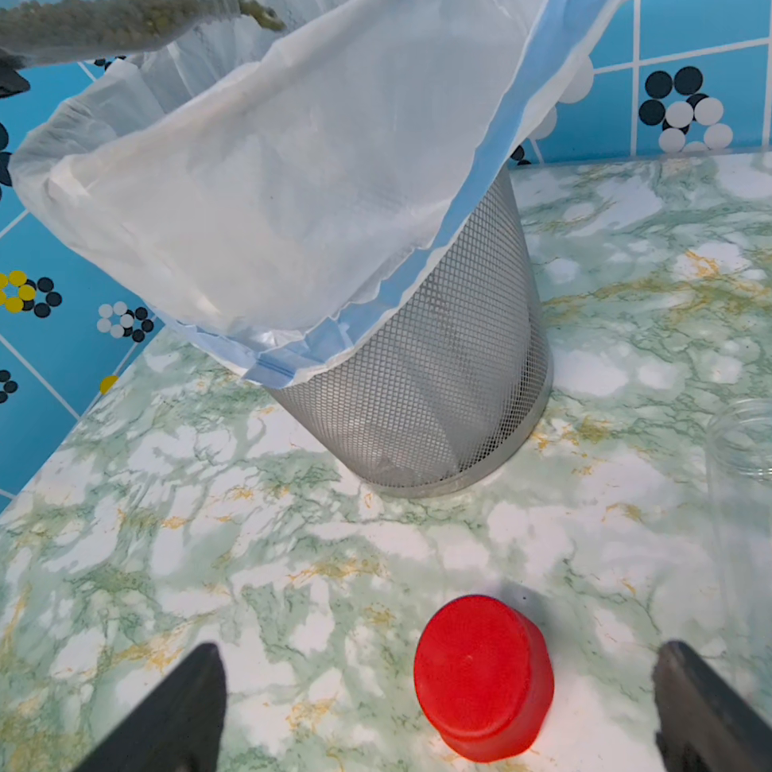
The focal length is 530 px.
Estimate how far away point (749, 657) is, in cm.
25.7
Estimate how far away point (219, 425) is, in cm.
51.6
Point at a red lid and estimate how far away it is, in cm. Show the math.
Pixel: (483, 675)
Edge pixels: (416, 649), (548, 709)
Size in pixels = √((548 − 416)² + (709 − 649)²) = 145 px
Real size ≈ 7.1 cm
Depth = focal length × real size / size in pixels = 530 × 7.1 / 145 = 26.0 cm
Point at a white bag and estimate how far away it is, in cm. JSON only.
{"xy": [265, 175], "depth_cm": 18.3}
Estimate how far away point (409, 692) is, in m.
0.304
